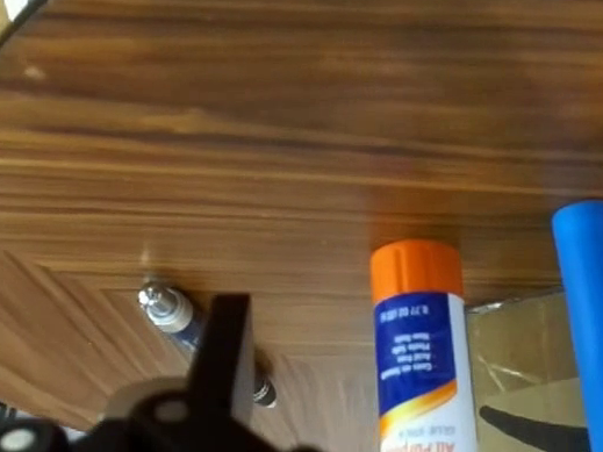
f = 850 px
From the camera's point of view, is point [113, 19] more than 290mm away? Return JSON.
=> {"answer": false}
How far is point [113, 19] to point [16, 108]? Give it in millimetres. Return JSON.
=> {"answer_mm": 40}
From this vantage point, how far off is point [35, 166]? Give it in millimetres. Return JSON.
=> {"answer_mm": 210}
hey which is further back, point [395, 302] or point [268, 163]
Return JSON.
=> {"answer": "point [395, 302]"}
How much distance separates the camera from point [38, 214]? Give it in millimetres. Return JSON.
=> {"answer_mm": 233}
What's the camera depth reading for point [16, 108]? Give it in millimetres. Return JSON.
=> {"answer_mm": 189}
